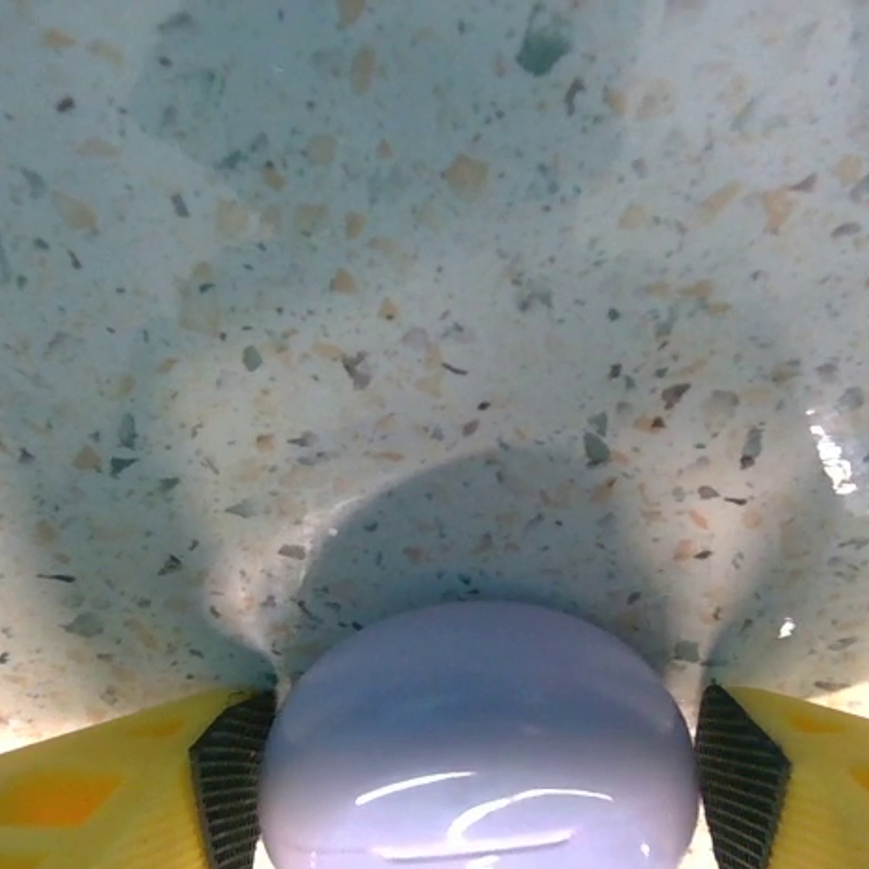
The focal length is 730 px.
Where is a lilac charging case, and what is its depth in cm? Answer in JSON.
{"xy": [479, 743], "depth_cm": 7.3}
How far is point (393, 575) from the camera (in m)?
0.082
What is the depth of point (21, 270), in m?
0.065
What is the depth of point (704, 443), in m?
0.075
